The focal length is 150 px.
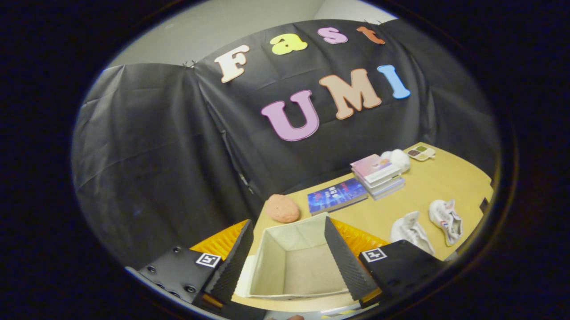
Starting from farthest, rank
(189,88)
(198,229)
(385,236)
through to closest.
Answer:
(189,88)
(198,229)
(385,236)

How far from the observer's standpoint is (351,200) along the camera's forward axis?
556 millimetres

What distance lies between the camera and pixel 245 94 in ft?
2.702

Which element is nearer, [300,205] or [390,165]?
[390,165]

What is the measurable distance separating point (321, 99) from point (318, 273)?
37.44 inches

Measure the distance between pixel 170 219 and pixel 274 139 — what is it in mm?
828

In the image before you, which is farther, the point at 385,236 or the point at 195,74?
the point at 195,74

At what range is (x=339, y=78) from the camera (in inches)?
28.05

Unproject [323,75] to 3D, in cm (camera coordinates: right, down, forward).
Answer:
(21.9, -63.8, 71.6)

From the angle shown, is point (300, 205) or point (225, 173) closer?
point (300, 205)

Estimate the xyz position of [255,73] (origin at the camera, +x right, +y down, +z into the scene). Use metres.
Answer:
(-0.217, -0.700, 0.760)

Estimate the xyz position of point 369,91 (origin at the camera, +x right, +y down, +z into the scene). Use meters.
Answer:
(0.519, -0.544, 0.716)

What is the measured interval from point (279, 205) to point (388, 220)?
1.523ft

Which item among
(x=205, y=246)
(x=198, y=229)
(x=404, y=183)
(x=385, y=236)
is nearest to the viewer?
(x=205, y=246)

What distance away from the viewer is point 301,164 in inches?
37.24

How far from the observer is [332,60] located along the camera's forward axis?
66.9cm

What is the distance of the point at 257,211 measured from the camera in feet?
3.294

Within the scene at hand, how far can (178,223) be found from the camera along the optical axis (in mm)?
553

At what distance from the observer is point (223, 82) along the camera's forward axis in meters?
0.796

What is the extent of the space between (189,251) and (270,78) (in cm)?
99.4

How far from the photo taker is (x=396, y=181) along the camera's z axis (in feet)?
1.644

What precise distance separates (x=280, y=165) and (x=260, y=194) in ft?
0.978

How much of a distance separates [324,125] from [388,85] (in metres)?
0.606
